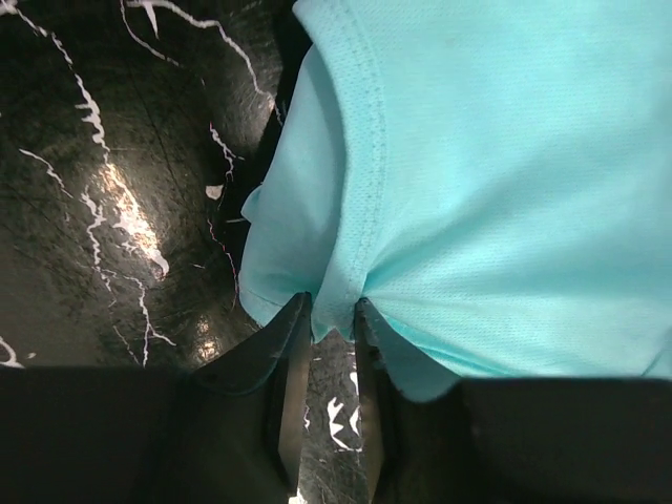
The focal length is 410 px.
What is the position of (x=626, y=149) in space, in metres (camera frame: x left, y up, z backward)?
(-0.109, 0.040, -0.153)

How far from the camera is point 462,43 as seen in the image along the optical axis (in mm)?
130

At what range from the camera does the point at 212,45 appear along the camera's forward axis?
0.133 meters

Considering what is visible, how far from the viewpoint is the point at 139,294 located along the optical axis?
0.154 metres

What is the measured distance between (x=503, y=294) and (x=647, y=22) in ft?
0.355

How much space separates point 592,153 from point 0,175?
20.4 cm

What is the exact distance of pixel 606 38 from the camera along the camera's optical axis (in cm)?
14.2

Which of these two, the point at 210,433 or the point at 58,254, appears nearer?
the point at 210,433

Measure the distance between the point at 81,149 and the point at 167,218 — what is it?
0.113 feet

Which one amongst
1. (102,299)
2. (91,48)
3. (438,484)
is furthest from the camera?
(102,299)

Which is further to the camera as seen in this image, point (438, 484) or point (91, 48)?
point (91, 48)

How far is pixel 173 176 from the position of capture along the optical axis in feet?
0.471

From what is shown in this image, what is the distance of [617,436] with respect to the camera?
1.23 inches

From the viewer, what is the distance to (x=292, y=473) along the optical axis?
0.095 meters

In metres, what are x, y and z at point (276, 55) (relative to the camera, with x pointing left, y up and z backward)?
(0.021, 0.069, -0.139)

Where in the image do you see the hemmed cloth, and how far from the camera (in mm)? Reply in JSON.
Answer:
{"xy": [441, 168], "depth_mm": 139}

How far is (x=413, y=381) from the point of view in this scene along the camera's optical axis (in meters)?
0.076

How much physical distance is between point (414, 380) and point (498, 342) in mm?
93
